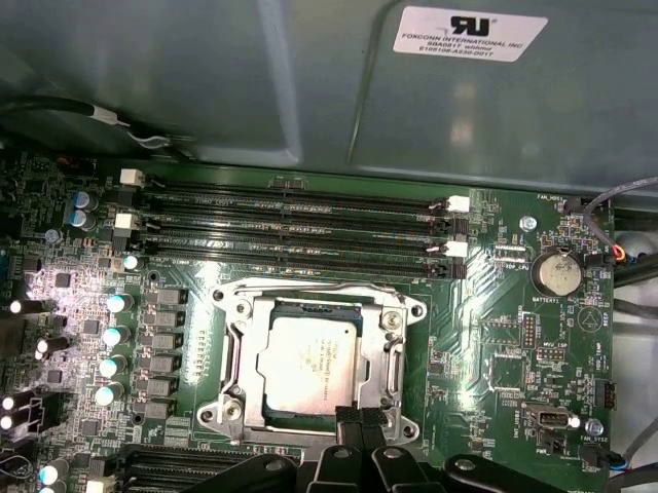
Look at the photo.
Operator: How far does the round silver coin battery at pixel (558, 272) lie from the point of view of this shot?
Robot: 19.0 centimeters
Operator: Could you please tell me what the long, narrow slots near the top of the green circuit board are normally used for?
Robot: Holding memory modules
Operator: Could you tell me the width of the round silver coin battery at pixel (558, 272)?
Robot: 2.4 centimeters
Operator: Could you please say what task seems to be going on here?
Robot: A robot gripper seems to be working at the processor socket of a computer motherboard, perhaps to install or remove the chip.
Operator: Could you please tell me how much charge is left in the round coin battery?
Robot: The photo can't show that
